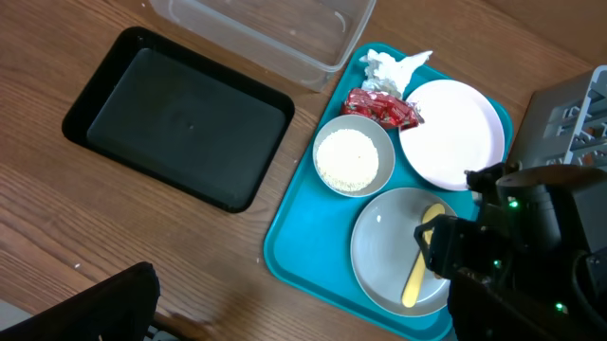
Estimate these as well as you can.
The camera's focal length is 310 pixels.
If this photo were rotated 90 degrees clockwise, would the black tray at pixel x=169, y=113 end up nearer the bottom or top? top
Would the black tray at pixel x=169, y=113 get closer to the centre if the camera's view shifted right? no
